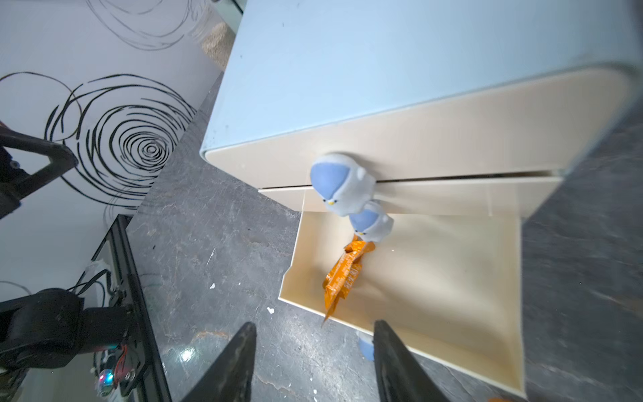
how far in front of the tool tip is the bottom drawer at (438, 281), along the approach
A) 8.0 centimetres
B) 12.4 centimetres
C) 19.4 centimetres
Answer: A
If the gripper were to line up with the bottom drawer at (438, 281), would it shift left or right?
A) right
B) left
Answer: A
